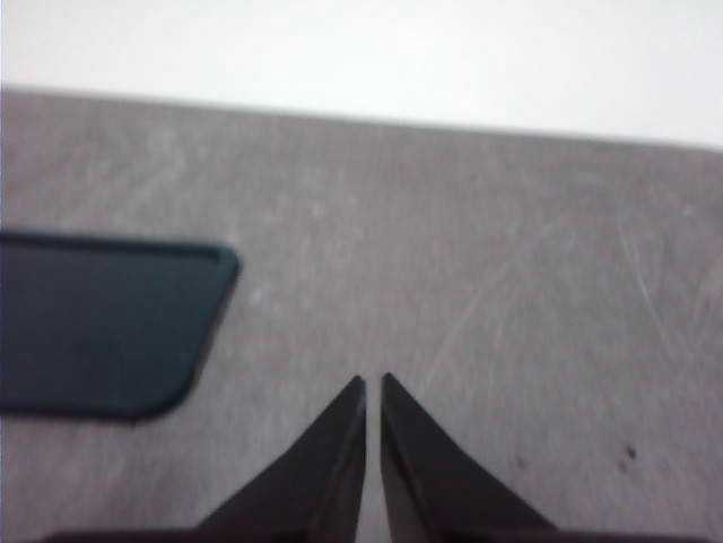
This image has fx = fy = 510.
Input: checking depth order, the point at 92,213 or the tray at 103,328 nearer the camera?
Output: tray at 103,328
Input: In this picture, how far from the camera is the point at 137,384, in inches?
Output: 10.8
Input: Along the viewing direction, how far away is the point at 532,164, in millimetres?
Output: 613
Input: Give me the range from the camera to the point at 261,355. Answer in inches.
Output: 12.1
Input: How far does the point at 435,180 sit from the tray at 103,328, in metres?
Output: 0.359
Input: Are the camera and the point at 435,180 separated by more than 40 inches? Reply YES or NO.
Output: NO
